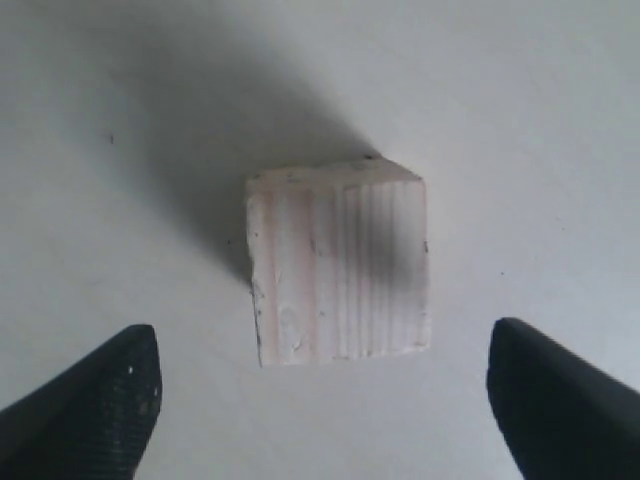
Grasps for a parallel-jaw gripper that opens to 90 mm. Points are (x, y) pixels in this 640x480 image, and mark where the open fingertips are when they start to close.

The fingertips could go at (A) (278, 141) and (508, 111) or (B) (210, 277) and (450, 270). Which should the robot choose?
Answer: B

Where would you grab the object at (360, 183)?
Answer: [[220, 254], [437, 235]]

